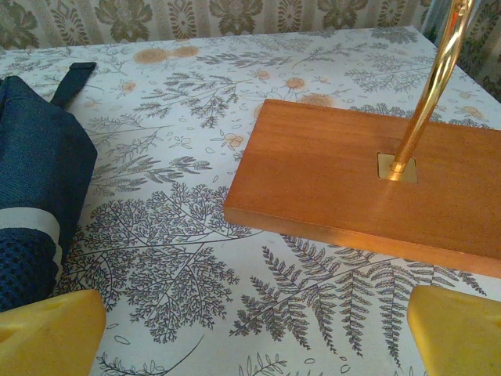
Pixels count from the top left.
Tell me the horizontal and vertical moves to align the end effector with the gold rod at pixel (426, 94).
95 mm right, 48 mm up.

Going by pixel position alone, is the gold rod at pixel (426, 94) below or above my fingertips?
Above.

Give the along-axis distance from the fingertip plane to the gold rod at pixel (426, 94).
102 mm.

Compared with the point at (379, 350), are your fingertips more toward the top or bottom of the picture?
Top.

